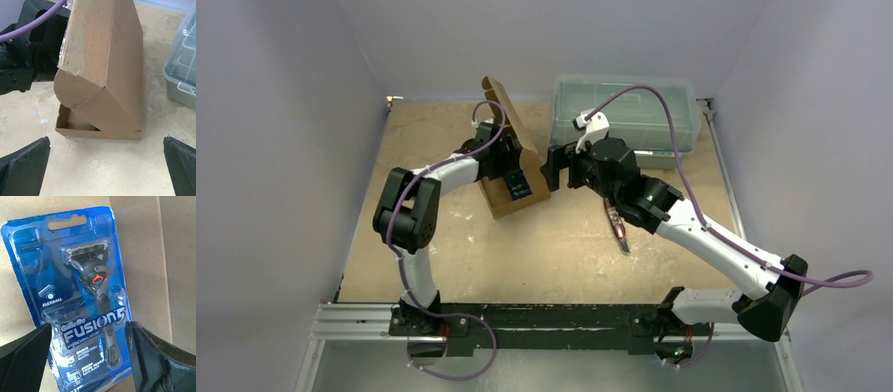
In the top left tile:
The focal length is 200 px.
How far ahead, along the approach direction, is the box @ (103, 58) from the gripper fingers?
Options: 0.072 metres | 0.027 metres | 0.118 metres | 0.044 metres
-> 0.118 metres
